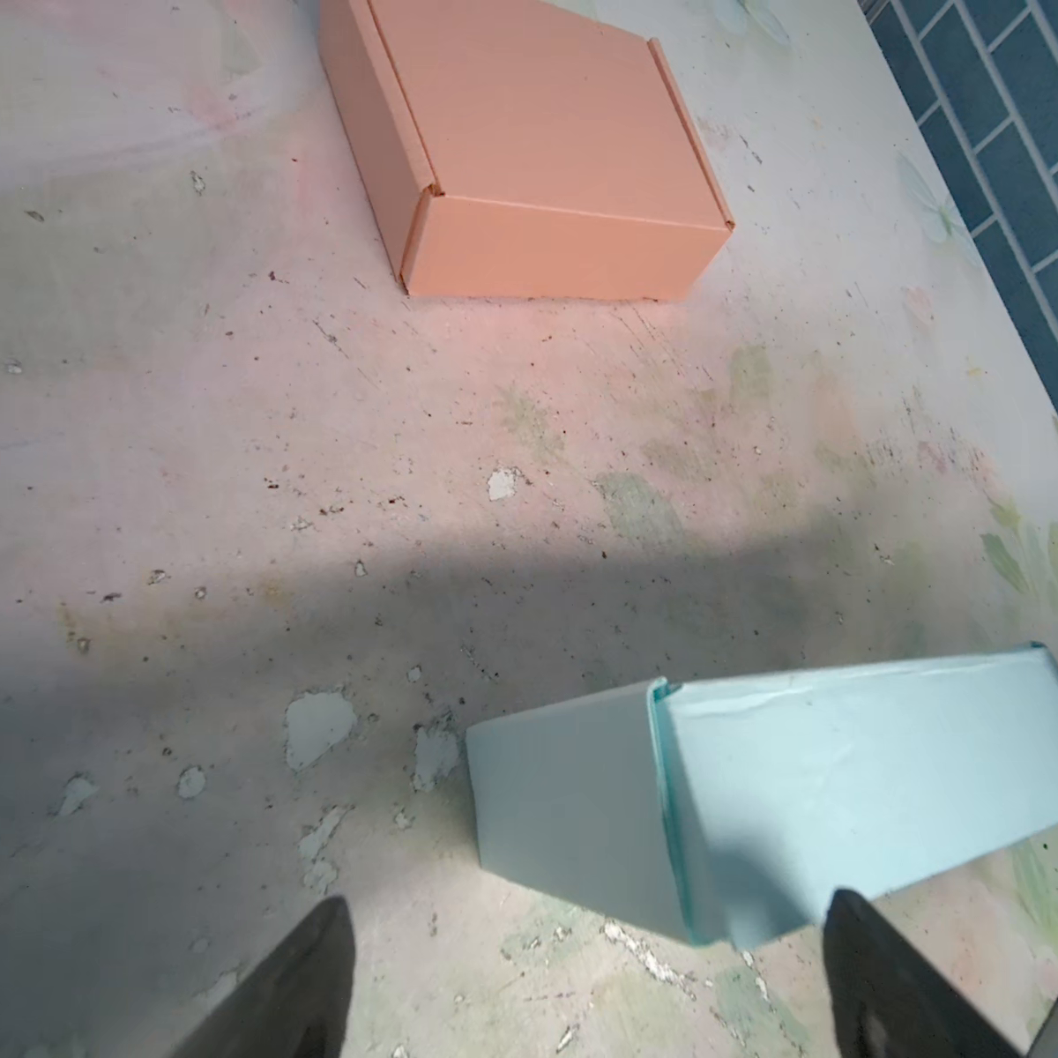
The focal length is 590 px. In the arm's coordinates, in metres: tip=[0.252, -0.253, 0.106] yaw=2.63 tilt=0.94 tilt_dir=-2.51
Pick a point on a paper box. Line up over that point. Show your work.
Paper box: at (698, 806)
Spot straight below the gripper: (411, 877)
Gap right in the picture: about 0.019 m
Gap up in the picture: about 0.017 m
Picture right, in the arm's axes = (cos(yaw), sin(yaw)) = (cos(2.63), sin(2.63)) = (-0.872, 0.490)
Picture up, in the arm's axes = (-sin(yaw), cos(yaw)) = (-0.490, -0.872)
Move = gap right * picture right + gap up * picture up = 0.019 * (-0.872, 0.490) + 0.017 * (-0.490, -0.872) = (-0.025, -0.006) m
Goal = tip + move = (0.252, -0.253) + (-0.025, -0.006) = (0.227, -0.259) m
Distance to move = sqrt((-0.025)^2 + (-0.006)^2) = 0.026 m
Lined up to begin with (within 0.02 m)? 0.026 >= 0.02, so no
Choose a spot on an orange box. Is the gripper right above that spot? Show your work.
Orange box: at (540, 182)
Spot straight below the gripper: (411, 877)
Gap right in the picture: about 0.013 m
Gap up in the picture: about 0.220 m
Picture right, in the arm's axes = (cos(yaw), sin(yaw)) = (cos(2.63), sin(2.63)) = (-0.872, 0.490)
Picture up, in the arm's axes = (-sin(yaw), cos(yaw)) = (-0.490, -0.872)
Move = gap right * picture right + gap up * picture up = 0.013 * (-0.872, 0.490) + 0.220 * (-0.490, -0.872) = (-0.119, -0.185) m
Goal = tip + move = (0.252, -0.253) + (-0.119, -0.185) = (0.133, -0.438) m
Distance to move = sqrt((-0.119)^2 + (-0.185)^2) = 0.220 m
Lined up (within 0.02 m)? 0.220 >= 0.02, so no
